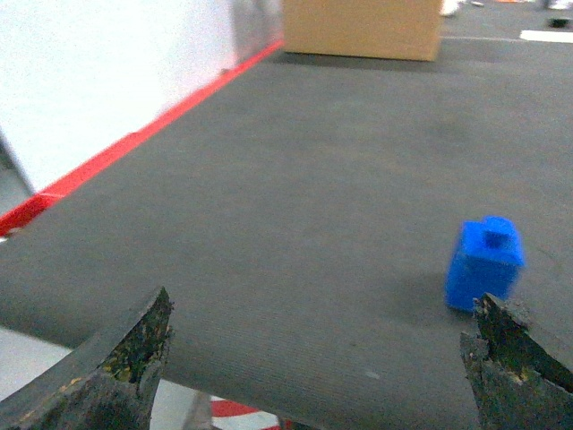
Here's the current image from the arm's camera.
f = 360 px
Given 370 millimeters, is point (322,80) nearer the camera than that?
Nope
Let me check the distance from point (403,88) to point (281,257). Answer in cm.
63.8
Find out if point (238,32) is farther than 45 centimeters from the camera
Yep
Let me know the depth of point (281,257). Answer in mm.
405
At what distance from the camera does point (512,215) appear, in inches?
17.8
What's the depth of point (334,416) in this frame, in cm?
29.0
